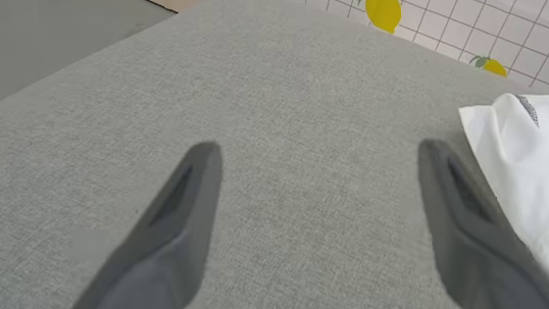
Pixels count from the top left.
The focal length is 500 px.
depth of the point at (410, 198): 298 mm
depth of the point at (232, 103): 350 mm
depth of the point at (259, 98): 357 mm
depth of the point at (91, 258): 241 mm
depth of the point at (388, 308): 241 mm
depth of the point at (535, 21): 876 mm
